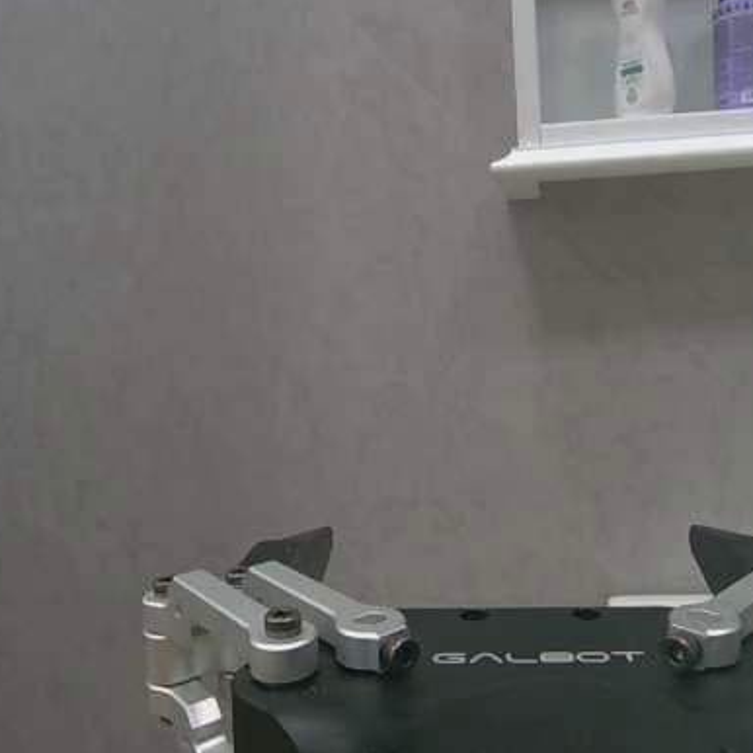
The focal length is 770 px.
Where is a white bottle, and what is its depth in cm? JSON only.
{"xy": [640, 30], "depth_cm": 57.9}
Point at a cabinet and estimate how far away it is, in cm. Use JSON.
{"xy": [703, 141], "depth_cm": 55.5}
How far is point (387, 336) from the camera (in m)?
0.710
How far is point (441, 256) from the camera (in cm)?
69.7
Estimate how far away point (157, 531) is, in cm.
75.7
